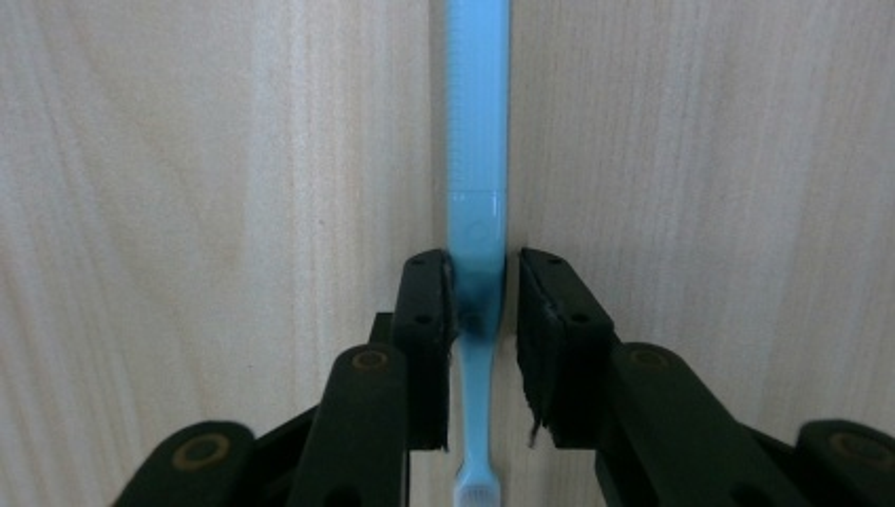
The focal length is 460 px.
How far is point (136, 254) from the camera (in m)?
0.11
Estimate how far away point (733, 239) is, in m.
0.11
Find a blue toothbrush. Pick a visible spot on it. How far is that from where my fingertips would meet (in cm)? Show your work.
Where the fingertips would meet: pixel (486, 284), depth ≈ 11.4 cm
Blue toothbrush: pixel (471, 248), depth ≈ 9.0 cm
Forward = object depth − fingertip depth = 9.0 − 11.4 = -2.4 cm
Right of the fingertips ≈ -0.5 cm
Down from the fingertips ≈ -0.9 cm
Straight-line distance = √(forward² + right² + down²) = √((-2.4)² + (-0.5)² + (-0.9)²) = 2.6 cm
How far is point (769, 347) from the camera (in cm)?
11.7
